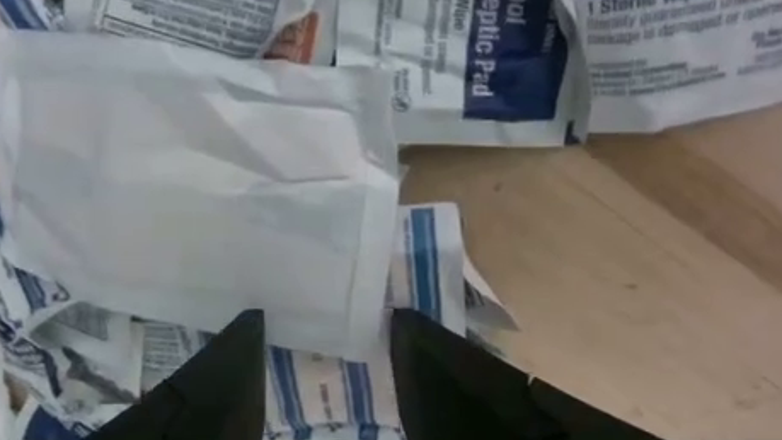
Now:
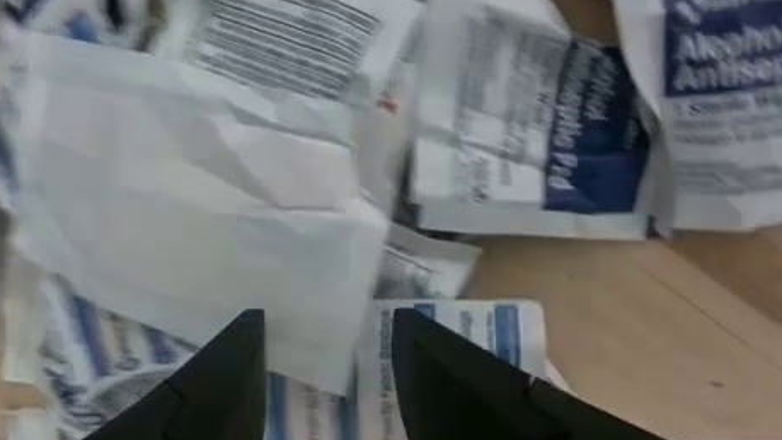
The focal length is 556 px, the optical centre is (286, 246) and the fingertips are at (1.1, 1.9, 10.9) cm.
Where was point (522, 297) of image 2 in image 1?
[439, 202]
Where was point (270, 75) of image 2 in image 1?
out of view
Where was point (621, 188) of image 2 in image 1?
[540, 94]
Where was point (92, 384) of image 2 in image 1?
[28, 318]
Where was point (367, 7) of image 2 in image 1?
out of view
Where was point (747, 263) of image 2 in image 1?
[656, 164]
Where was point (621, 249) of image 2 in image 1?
[540, 156]
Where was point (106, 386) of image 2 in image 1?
[42, 319]
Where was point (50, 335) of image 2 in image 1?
out of view
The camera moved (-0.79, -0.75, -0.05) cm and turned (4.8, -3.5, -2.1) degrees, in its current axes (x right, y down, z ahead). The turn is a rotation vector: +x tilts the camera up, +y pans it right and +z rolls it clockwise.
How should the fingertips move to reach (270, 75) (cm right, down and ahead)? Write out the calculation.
Match in image 1: out of view, so can't triangulate
Estimated depth: about 11.3 cm
Right of the camera = (x - centre x) * depth / focal length = (270 - 286) * 11.3 / 556 = -0.3 cm
Down from the camera = (y - centre y) * depth / focal length = (75 - 246) * 11.3 / 556 = -3.5 cm
Offset = (right, down, depth) - fingertips = (-0.3, -3.5, 11.3) - (1.1, 1.9, 10.9) = (-1.4, -5.4, 0.4) cm
Between the fingers? no
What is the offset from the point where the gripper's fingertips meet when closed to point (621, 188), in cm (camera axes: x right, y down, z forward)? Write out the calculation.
Match in image 1: (540, 94)
Lens distortion: small
Corrected for the turn = (540, 94) rotated by (-4.8, 3.5, 2.1) degrees = (582, 149)
Parallax in x = 582 - 621 = -39 px
Pixels from centre = 582 - 286 = 296 px
Depth = (focal length * move right - pixels from centre * move ahead) / parallax = (556 * (-0.79) - 296 * (-0.05)) / (-39) = (-439.24 - (-14.8)) / (-39) = -424.44 / (-39) = 10.9 cm
Right of the camera = (x - centre x) * depth / focal length = (621 - 286) * 10.9 / 556 = 6.6 cm
Down from the camera = (y - centre y) * depth / focal length = (188 - 246) * 10.9 / 556 = -1.1 cm
Offset = (right, down, depth) - fingertips = (6.6, -1.1, 10.9) - (1.1, 1.9, 10.9) = (5.5, -3.0, 0.0) cm
Between the fingers? no
